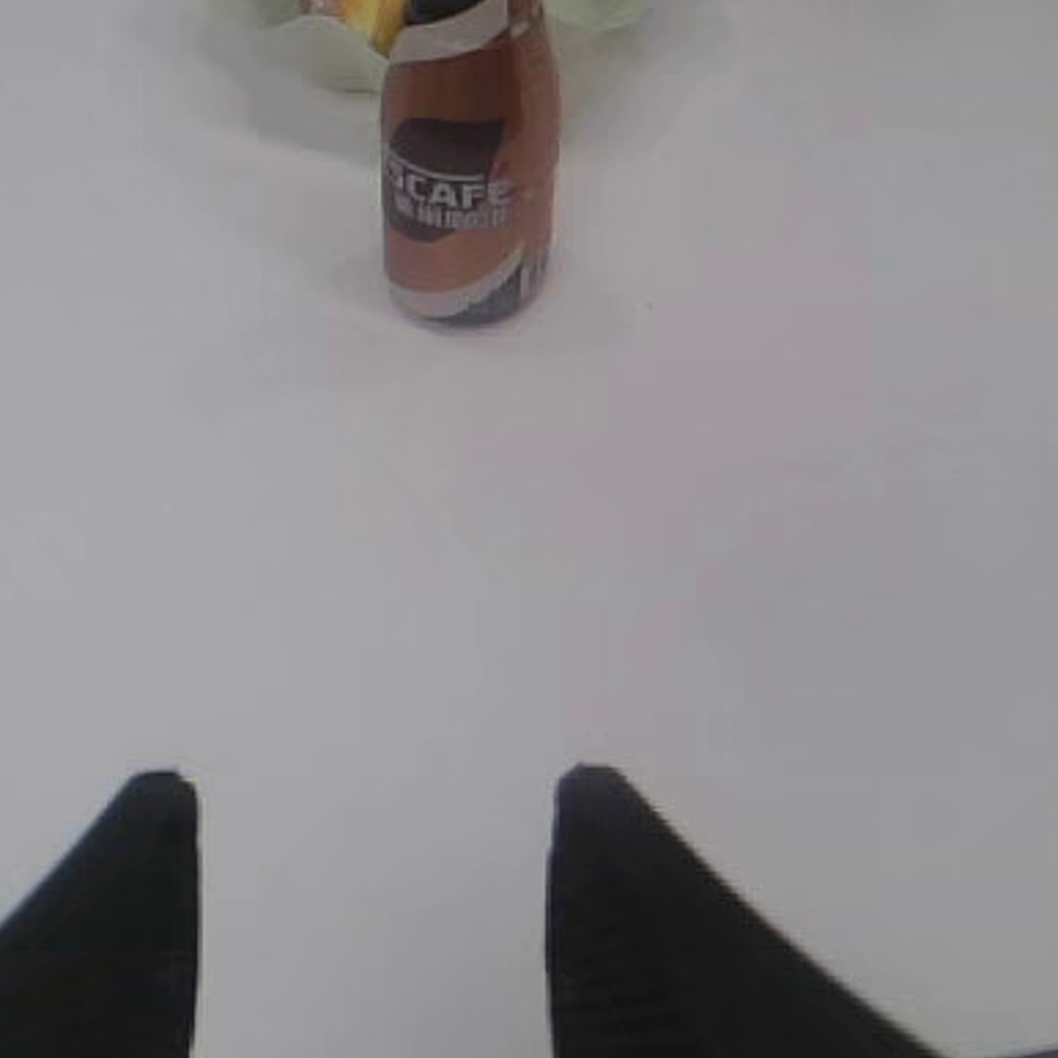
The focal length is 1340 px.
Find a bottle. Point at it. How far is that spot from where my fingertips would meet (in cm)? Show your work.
Where the fingertips would meet: pixel (372, 868), depth ≈ 12.0 cm
Bottle: pixel (470, 97), depth ≈ 39.8 cm
Ahead = object depth - fingertip depth = 39.8 - 12.0 = 27.8 cm
Right of the fingertips ≈ 3.4 cm
Down from the fingertips ≈ -15.4 cm
Total distance = √(ahead² + right² + down²) = √(27.8² + 3.4² + (-15.4)²) = 32.0 cm
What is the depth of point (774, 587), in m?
0.40
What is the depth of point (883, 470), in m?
0.43
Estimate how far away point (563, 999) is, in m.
0.11
